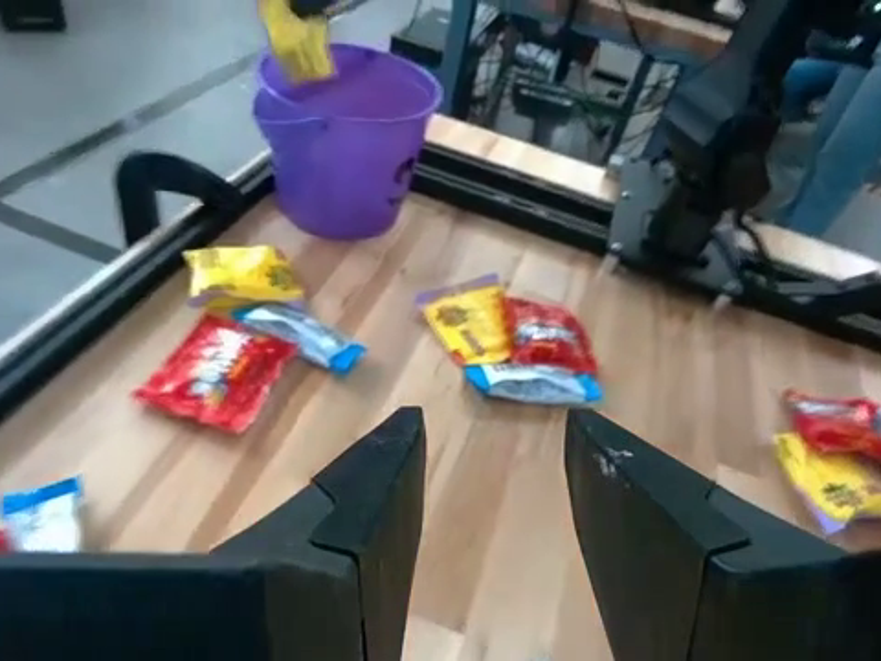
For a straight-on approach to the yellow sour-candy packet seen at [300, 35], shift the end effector 112 mm to the left and 110 mm up.
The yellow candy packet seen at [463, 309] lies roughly 353 mm from the fingertips.
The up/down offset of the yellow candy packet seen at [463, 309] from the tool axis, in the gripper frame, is 83 mm down.
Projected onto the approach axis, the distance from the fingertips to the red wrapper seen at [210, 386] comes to 230 mm.
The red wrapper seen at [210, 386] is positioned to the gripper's left.
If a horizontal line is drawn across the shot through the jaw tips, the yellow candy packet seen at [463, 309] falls above it.
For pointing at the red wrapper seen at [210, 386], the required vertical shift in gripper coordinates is down.
